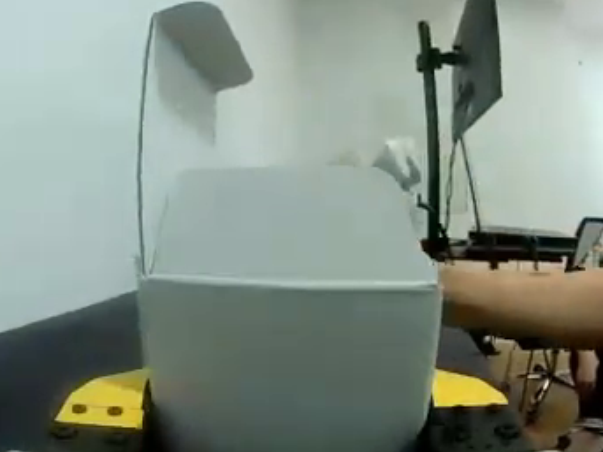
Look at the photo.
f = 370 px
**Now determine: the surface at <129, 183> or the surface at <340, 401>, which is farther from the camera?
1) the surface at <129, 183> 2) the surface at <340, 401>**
1)

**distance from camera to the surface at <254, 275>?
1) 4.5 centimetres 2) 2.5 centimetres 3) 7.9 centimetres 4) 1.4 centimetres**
3)

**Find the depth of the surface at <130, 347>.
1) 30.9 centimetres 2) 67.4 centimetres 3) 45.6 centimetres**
3)

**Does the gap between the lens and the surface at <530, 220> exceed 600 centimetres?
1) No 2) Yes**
1)

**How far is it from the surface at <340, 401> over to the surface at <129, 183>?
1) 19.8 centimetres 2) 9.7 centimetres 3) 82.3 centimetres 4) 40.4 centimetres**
3)

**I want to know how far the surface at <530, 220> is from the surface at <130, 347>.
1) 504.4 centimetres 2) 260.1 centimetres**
2)

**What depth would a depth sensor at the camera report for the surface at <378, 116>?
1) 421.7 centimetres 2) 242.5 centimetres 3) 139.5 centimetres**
2)

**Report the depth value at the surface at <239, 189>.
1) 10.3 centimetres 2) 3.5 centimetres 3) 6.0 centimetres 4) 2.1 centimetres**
1)

